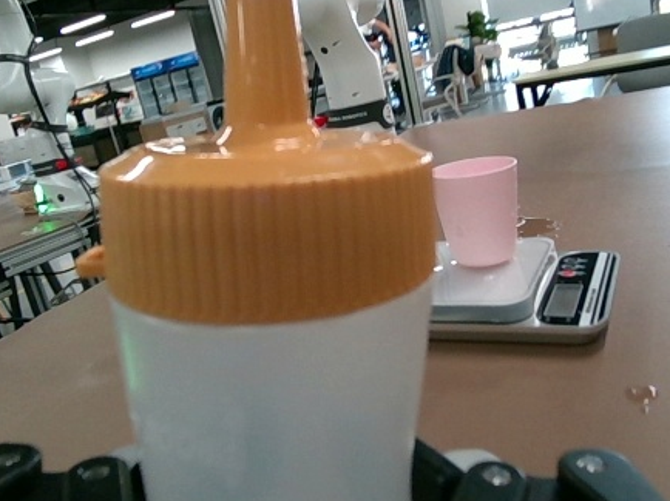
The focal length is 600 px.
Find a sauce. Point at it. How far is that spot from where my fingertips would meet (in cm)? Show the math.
Where the fingertips would meet: pixel (316, 415), depth ≈ 16.4 cm
Sauce: pixel (266, 335), depth ≈ 7.6 cm
Ahead = object depth − fingertip depth = 7.6 − 16.4 = -8.8 cm
Right of the fingertips ≈ -0.1 cm
Down from the fingertips ≈ -4.2 cm
Straight-line distance = √(ahead² + right² + down²) = √((-8.8)² + (-0.1)² + (-4.2)²) = 9.8 cm
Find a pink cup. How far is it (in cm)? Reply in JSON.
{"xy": [476, 210], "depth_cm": 48.6}
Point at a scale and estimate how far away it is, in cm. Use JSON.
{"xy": [539, 295], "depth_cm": 46.8}
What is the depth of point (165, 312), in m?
0.08
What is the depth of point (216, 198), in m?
0.07
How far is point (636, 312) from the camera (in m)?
0.46
